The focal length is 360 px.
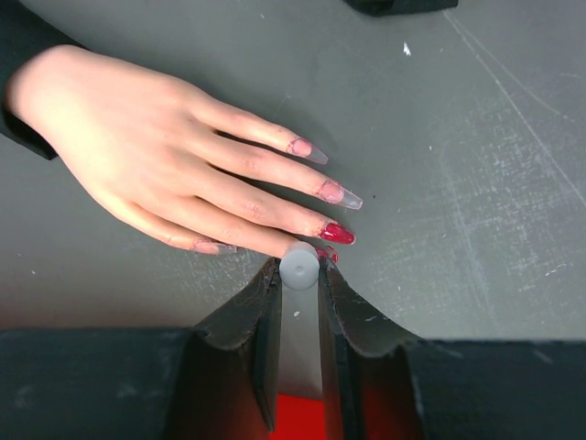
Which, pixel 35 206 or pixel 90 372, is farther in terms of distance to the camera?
pixel 35 206

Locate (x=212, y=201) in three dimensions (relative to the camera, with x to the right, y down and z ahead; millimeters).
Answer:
(-43, -10, 182)

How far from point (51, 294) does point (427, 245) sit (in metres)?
0.250

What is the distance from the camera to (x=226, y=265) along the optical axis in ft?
0.725

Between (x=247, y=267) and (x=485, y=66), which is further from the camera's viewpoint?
(x=247, y=267)

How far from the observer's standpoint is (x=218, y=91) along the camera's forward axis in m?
0.201

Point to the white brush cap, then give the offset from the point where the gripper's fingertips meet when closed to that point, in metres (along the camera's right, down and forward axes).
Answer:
(299, 262), offset (0.000, -0.004, -0.023)

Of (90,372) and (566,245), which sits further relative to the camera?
(566,245)

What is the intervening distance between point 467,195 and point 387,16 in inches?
4.01

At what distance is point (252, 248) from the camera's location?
0.645 feet

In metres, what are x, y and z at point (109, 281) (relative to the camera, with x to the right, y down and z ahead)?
(-0.125, 0.041, 0.236)

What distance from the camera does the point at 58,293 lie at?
244 millimetres

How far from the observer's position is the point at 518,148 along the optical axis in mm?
184

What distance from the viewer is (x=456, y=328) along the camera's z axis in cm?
20.7

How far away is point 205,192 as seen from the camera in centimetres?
17.9

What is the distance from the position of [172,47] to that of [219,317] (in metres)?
0.176

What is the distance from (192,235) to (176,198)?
0.093 feet

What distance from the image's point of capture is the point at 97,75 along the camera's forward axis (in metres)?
0.171
